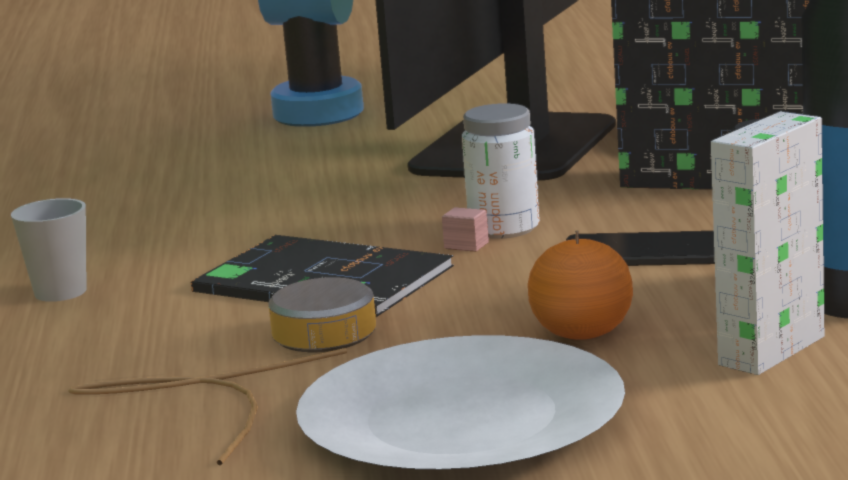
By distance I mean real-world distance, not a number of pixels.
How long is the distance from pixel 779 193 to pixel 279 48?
4.218ft

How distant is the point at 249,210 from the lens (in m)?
1.90

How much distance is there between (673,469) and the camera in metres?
1.28

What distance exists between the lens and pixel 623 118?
1.85 meters

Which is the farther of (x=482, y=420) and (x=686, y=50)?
(x=686, y=50)

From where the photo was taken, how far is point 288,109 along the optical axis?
218.1 centimetres

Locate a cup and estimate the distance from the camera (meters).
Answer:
[53, 247], 1.668 meters

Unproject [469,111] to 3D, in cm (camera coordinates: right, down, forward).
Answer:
(4.1, -11.7, 175.3)

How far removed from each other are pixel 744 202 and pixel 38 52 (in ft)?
5.00

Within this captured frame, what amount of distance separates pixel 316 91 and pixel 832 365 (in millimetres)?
914

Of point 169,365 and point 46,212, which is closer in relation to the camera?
point 169,365

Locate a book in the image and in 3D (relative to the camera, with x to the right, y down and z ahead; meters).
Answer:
[322,261], at (-0.090, 0.019, 1.705)

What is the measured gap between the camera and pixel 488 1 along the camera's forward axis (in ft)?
6.33

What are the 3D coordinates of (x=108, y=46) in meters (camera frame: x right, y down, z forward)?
(-0.438, -0.269, 2.674)

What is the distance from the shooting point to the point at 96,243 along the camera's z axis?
183.7 cm

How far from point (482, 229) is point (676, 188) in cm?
23.0

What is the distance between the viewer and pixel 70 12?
292.7 centimetres

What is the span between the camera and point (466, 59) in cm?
188.2

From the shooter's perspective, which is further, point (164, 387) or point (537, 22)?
point (537, 22)
